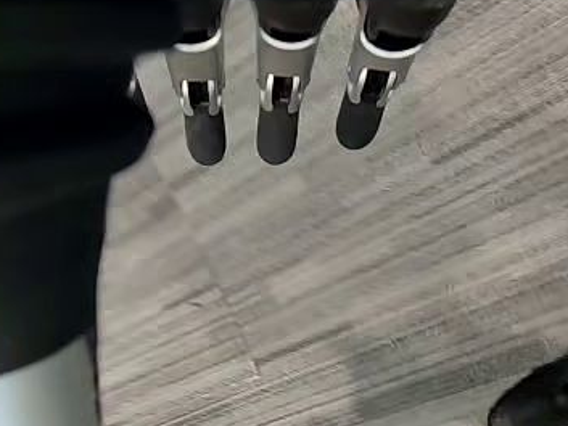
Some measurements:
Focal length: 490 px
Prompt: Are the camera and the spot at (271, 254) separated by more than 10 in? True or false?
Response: True

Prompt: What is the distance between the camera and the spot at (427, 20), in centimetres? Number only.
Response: 12.1

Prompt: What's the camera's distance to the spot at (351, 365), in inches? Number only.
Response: 22.1

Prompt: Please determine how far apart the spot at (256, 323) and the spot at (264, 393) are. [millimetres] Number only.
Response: 91

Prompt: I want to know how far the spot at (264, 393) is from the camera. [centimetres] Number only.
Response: 60.1

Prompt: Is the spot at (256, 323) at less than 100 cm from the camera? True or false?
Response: True

